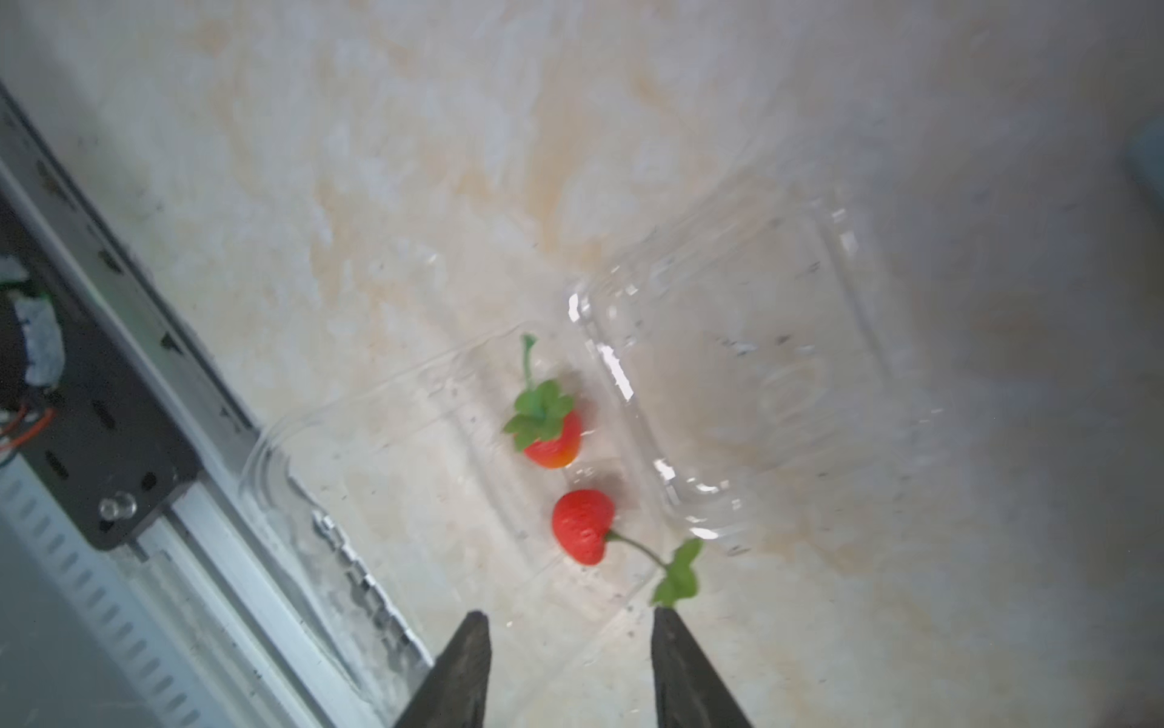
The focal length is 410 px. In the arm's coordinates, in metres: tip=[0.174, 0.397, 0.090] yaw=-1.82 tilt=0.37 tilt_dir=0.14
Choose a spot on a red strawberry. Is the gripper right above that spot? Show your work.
Red strawberry: pixel (584, 511)
Spot straight below the gripper: (602, 493)
Offset right in the picture ≈ -0.007 m
Offset up in the picture ≈ -0.006 m
Picture right, in the arm's axes = (cos(yaw), sin(yaw)) = (cos(-1.82), sin(-1.82)) = (-0.247, -0.969)
Picture up, in the arm's axes = (-sin(yaw), cos(yaw)) = (0.969, -0.247)
Move = offset right * picture right + offset up * picture up = -0.007 * (-0.247, -0.969) + (-0.006) * (0.969, -0.247) = (-0.004, 0.008) m
Target = tip + move = (0.174, 0.397) + (-0.004, 0.008) = (0.170, 0.405) m
Length of the move = sqrt((-0.004)^2 + 0.008^2) = 0.009 m
Lined up (within 0.02 m)? 0.009 < 0.02, so yes
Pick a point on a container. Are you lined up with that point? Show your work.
Container: pixel (717, 365)
Spot straight below the gripper: (602, 493)
Offset right in the picture ≈ 0.042 m
Offset up in the picture ≈ 0.047 m
Picture right, in the arm's axes = (cos(yaw), sin(yaw)) = (cos(-1.82), sin(-1.82)) = (-0.247, -0.969)
Picture up, in the arm's axes = (-sin(yaw), cos(yaw)) = (0.969, -0.247)
Move = offset right * picture right + offset up * picture up = 0.042 * (-0.247, -0.969) + 0.047 * (0.969, -0.247) = (0.035, -0.052) m
Target = tip + move = (0.174, 0.397) + (0.035, -0.052) = (0.209, 0.345) m
Length of the move = sqrt(0.035^2 + (-0.052)^2) = 0.063 m
Lined up (within 0.02 m)? 0.063 >= 0.02, so no
